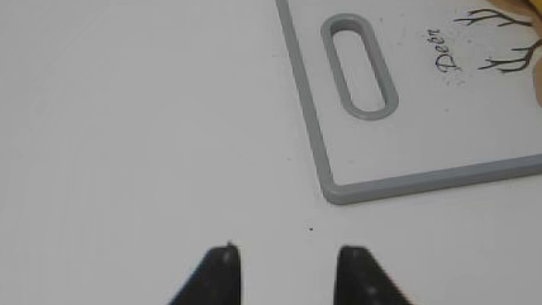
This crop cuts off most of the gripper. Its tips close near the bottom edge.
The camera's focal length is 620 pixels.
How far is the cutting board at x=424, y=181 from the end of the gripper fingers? Approximately 28.9 centimetres
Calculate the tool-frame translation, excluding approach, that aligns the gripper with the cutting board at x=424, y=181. 9.0 centimetres to the right, then 9.7 centimetres down
